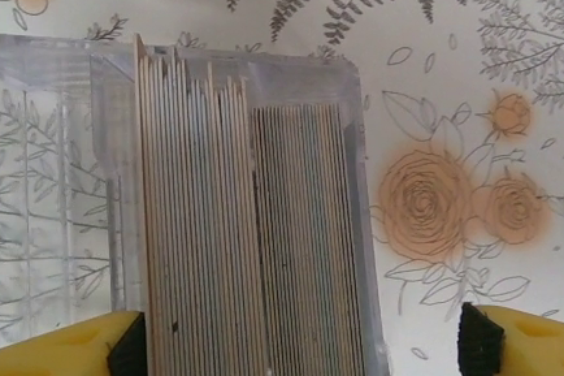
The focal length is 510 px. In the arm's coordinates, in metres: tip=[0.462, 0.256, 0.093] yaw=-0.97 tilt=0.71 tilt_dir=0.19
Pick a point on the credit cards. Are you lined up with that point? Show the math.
Credit cards: at (234, 258)
Spot straight below the gripper: (287, 322)
Error right in the image ≈ -0.011 m
Error up in the image ≈ 0.014 m
Image right, in the arm's axes = (cos(yaw), sin(yaw)) = (cos(-0.97), sin(-0.97)) = (0.565, -0.825)
Image up, in the arm's axes = (-sin(yaw), cos(yaw)) = (0.825, 0.565)
Move = error right × image right + error up × image up = -0.011 × (0.565, -0.825) + 0.014 × (0.825, 0.565) = (0.005, 0.017) m
New position = tip + move = (0.462, 0.256) + (0.005, 0.017) = (0.467, 0.273) m
Distance to move = √(0.005² + 0.017²) = 0.018 m
Lined up (within 0.02 m)? 0.018 < 0.02, so yes
